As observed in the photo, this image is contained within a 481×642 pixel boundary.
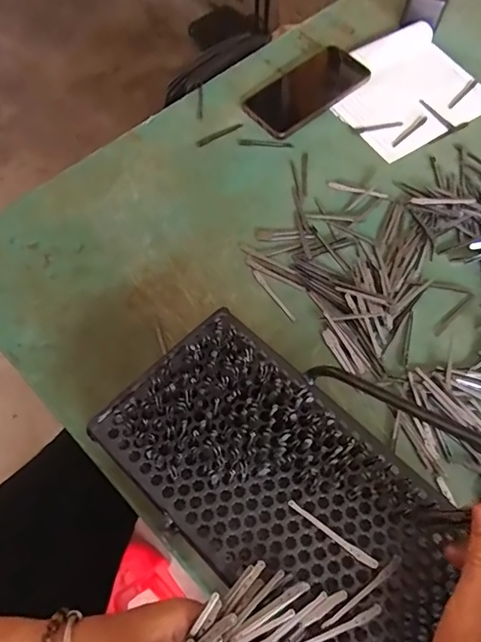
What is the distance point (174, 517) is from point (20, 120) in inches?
58.96

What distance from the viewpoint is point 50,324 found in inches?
18.20

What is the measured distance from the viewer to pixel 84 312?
470mm

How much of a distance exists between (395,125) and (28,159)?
3.820ft

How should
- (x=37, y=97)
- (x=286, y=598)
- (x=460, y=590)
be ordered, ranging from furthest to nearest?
(x=37, y=97)
(x=286, y=598)
(x=460, y=590)

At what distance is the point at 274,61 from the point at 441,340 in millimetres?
438

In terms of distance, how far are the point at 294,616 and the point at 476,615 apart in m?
0.10

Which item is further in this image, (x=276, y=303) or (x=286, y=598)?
(x=276, y=303)

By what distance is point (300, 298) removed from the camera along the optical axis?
0.48 metres

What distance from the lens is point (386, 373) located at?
44.6 cm

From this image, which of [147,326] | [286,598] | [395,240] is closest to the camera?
[286,598]

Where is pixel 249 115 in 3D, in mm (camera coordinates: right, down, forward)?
(12, -256, 597)

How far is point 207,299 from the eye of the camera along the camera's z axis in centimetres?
48.1

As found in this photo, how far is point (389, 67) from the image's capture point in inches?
25.09

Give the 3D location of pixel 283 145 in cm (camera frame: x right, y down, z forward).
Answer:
(5.2, -21.4, 58.4)

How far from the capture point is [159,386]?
0.36 m

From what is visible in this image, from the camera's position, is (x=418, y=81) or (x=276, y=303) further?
(x=418, y=81)

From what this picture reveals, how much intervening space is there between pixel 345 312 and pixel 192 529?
25.0 cm

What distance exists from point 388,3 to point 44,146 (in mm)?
1056

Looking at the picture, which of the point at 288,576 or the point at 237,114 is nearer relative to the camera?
the point at 288,576

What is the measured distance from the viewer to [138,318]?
46.8 centimetres

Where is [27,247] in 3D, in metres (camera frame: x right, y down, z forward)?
(-0.224, -0.077, 0.503)

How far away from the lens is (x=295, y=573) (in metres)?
0.31
